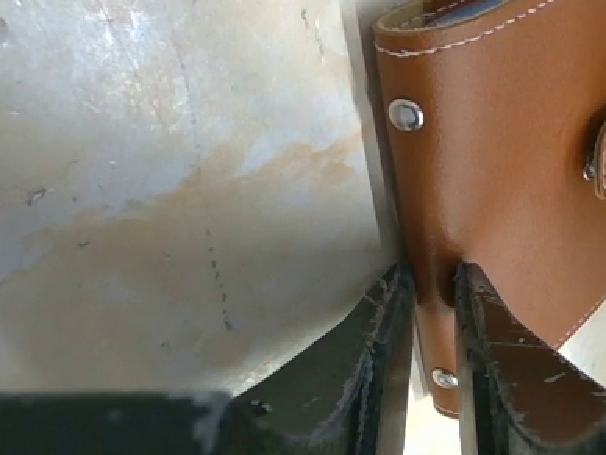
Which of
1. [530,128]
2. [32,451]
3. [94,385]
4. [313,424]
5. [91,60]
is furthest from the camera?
[530,128]

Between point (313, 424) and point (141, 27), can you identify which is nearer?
point (313, 424)

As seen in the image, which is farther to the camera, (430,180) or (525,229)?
(525,229)

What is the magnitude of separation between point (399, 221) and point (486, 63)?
0.040 meters

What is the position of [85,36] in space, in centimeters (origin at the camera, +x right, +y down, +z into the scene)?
(-2.8, -2.5, 9.3)

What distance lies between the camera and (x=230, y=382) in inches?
5.20

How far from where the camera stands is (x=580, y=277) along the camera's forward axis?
17.6 centimetres

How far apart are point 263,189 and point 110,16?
0.039 m

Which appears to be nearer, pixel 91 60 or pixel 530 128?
pixel 91 60

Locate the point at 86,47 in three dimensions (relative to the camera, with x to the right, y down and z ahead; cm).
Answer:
(-2.8, -2.4, 9.3)

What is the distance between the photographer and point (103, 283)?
108 millimetres

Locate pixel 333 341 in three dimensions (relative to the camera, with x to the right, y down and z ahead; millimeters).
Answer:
(5, 16, 100)

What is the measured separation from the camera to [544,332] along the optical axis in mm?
176

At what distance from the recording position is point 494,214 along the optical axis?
0.460 ft

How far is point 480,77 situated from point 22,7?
0.073 metres

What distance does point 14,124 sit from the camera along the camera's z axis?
92 millimetres

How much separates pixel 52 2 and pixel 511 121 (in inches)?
3.28

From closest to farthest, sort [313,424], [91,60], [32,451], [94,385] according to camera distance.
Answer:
[32,451] → [313,424] → [91,60] → [94,385]

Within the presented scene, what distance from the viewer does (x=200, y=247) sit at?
116 mm

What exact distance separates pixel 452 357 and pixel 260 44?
8.8cm

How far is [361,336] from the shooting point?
100mm

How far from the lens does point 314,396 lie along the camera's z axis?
0.257 feet

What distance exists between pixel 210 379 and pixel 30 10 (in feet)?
0.229
